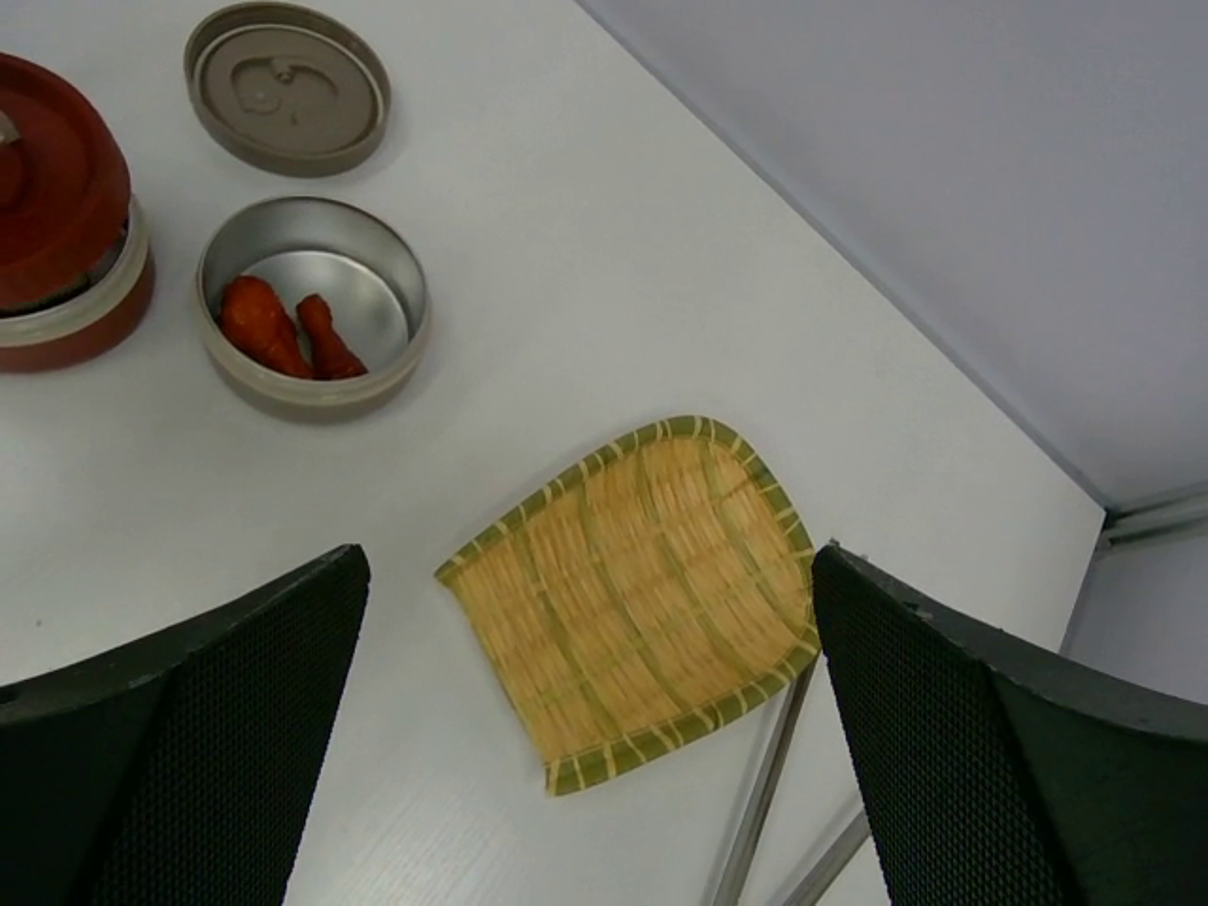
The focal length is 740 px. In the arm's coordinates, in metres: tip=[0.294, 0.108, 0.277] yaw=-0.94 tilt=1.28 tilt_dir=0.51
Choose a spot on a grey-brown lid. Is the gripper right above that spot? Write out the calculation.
Grey-brown lid: at (287, 85)
Spot straight below the gripper: (400, 680)
Gap right in the picture ≈ -0.106 m
Gap up in the picture ≈ 0.347 m
Picture right, in the arm's axes = (cos(yaw), sin(yaw)) = (cos(-0.94), sin(-0.94)) = (0.590, -0.808)
Picture up, in the arm's axes = (-sin(yaw), cos(yaw)) = (0.808, 0.590)
Move = gap right · picture right + gap up · picture up = -0.106 · (0.590, -0.808) + 0.347 · (0.808, 0.590) = (0.218, 0.290) m
Goal = tip + move = (0.294, 0.108) + (0.218, 0.290) = (0.512, 0.398) m
Length of the move = √(0.218² + 0.290²) = 0.363 m
Lined up (within 0.02 m)? 0.363 ≥ 0.02, so no
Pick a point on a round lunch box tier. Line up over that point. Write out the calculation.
Round lunch box tier: at (85, 302)
Spot straight below the gripper: (400, 680)
Gap right in the picture ≈ -0.163 m
Gap up in the picture ≈ 0.152 m
Picture right, in the arm's axes = (cos(yaw), sin(yaw)) = (cos(-0.94), sin(-0.94)) = (0.590, -0.808)
Picture up, in the arm's axes = (-sin(yaw), cos(yaw)) = (0.808, 0.590)
Move = gap right · picture right + gap up · picture up = -0.163 · (0.590, -0.808) + 0.152 · (0.808, 0.590) = (0.027, 0.221) m
Goal = tip + move = (0.294, 0.108) + (0.027, 0.221) = (0.321, 0.329) m
Length of the move = √(0.027² + 0.221²) = 0.223 m
Lined up already (within 0.02 m)? 0.223 ≥ 0.02, so no
